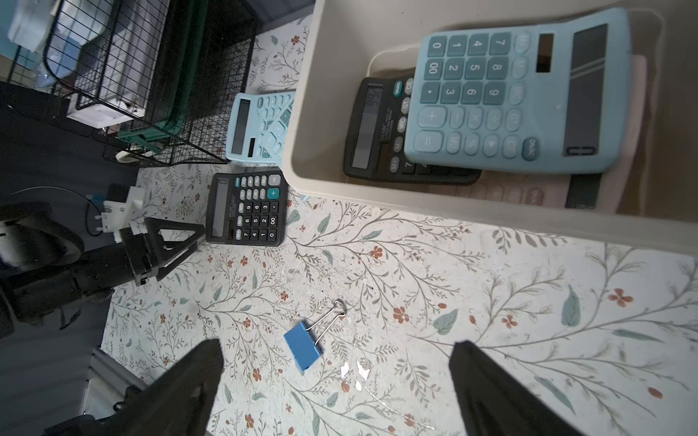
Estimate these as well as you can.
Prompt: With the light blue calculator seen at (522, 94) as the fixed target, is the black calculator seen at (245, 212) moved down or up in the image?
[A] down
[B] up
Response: [B]

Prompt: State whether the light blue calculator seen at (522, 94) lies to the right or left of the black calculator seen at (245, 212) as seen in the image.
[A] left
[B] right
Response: [B]

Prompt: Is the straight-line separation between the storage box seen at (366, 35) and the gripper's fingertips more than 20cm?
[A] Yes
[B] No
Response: [A]

